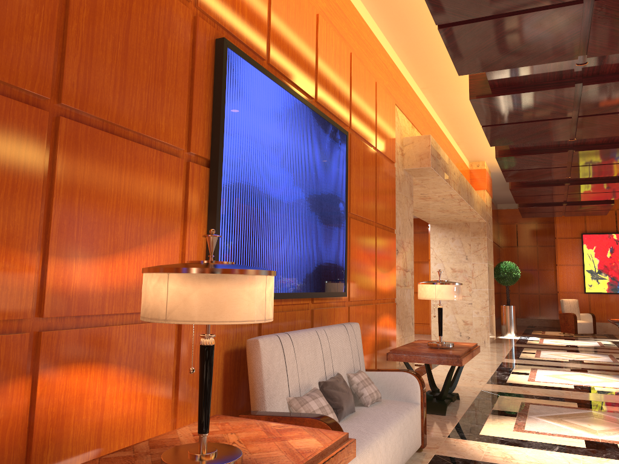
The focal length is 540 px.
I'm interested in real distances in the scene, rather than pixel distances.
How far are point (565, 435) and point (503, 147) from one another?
4.97 meters

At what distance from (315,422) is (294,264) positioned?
1301 millimetres

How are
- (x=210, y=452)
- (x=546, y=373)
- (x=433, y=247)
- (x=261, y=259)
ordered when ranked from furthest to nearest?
(x=433, y=247) → (x=546, y=373) → (x=261, y=259) → (x=210, y=452)

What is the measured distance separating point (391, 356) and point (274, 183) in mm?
2590

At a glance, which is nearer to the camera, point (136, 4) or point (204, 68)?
point (136, 4)

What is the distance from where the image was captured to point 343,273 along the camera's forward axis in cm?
454

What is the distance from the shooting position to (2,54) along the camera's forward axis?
182cm

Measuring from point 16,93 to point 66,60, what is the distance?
10.4 inches

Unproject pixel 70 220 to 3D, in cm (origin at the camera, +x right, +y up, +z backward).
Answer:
(-91, -4, -205)

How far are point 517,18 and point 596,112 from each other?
9.16 ft

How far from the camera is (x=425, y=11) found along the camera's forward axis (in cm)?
580

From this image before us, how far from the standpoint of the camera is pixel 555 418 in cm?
514

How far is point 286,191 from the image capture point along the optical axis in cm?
362

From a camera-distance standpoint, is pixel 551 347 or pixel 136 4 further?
pixel 551 347

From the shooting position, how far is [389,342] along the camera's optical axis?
19.3ft

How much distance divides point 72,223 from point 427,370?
4.84m

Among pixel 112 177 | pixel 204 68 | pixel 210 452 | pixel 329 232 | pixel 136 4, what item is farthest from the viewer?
pixel 329 232

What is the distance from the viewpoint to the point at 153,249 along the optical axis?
2469 millimetres

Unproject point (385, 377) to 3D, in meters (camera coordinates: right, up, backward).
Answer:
(0.58, -1.29, -4.12)

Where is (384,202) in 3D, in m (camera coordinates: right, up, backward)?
(0.83, 0.09, -5.94)

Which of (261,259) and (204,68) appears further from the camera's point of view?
(261,259)

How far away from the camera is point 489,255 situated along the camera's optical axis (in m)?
12.6

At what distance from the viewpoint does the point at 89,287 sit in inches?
83.4
